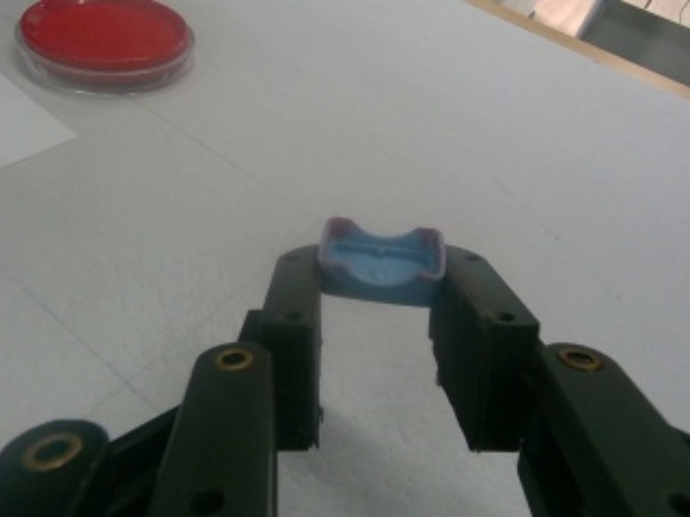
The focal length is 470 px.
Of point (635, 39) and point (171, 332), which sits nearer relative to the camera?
point (171, 332)

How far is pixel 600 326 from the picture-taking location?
182 mm

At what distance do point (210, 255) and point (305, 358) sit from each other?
11.1 centimetres

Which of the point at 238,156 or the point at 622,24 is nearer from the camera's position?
the point at 238,156

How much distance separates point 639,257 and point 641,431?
0.635 feet

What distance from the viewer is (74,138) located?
7.47 inches

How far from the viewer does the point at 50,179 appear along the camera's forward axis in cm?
17.3

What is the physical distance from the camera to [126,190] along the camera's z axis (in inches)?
7.01

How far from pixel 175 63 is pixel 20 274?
129 mm

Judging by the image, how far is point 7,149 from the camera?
17.9 cm

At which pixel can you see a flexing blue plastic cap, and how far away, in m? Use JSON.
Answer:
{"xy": [380, 259], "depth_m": 0.084}

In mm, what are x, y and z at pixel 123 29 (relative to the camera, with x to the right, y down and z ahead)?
(-110, -114, 230)

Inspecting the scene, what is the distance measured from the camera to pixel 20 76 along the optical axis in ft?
0.685

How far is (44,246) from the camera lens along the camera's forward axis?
154 mm

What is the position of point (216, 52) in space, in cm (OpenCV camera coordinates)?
(-7.1, -11.4, 25.7)

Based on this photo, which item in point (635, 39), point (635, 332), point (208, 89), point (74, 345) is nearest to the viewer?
point (74, 345)

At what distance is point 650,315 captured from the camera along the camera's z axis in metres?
0.192

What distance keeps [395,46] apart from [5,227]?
248mm
